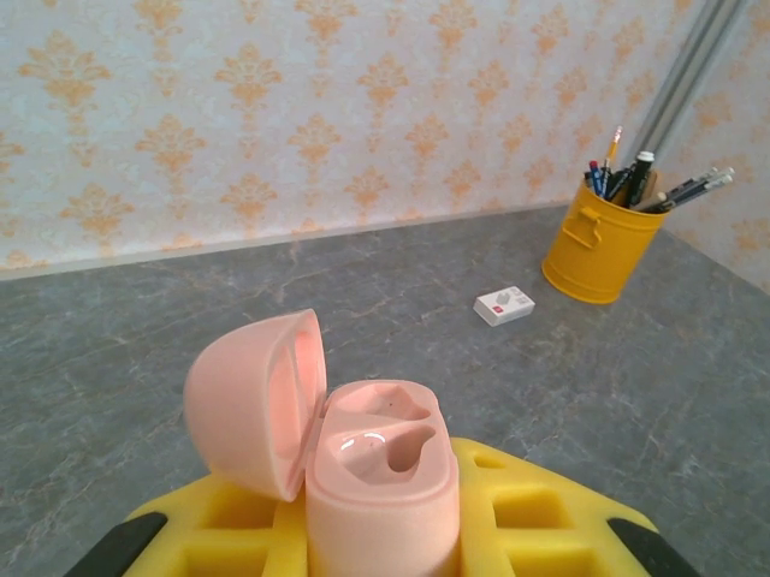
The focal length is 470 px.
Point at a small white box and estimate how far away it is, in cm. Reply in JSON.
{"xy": [503, 305], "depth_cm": 46.6}
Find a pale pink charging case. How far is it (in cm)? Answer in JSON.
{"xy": [383, 475], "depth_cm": 6.9}
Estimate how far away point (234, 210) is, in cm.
50.7
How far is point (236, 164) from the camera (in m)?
0.477
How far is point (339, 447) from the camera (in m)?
0.068
